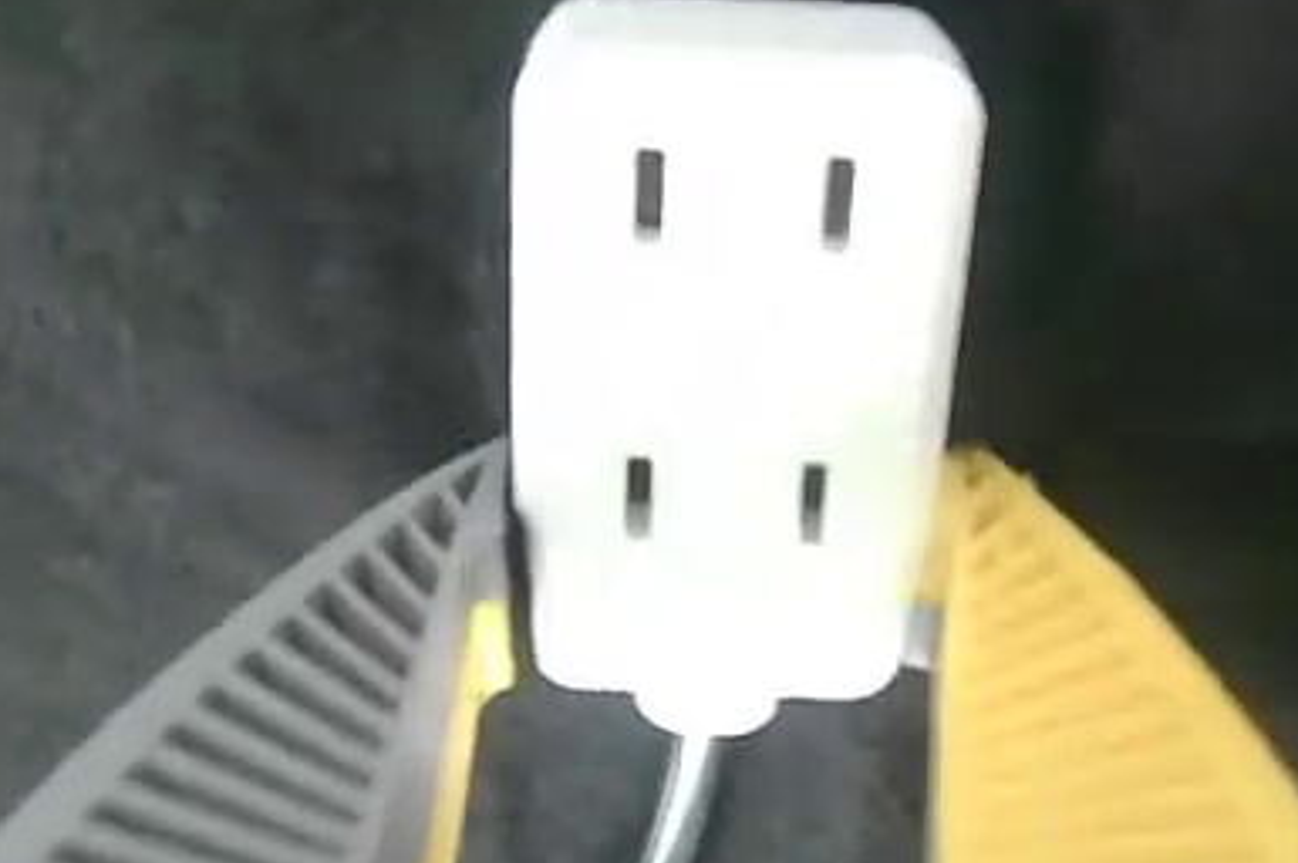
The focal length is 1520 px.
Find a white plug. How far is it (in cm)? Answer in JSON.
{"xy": [743, 176], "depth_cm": 11.6}
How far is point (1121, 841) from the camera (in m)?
0.09
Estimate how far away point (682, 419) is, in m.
0.12
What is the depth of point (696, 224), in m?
0.12
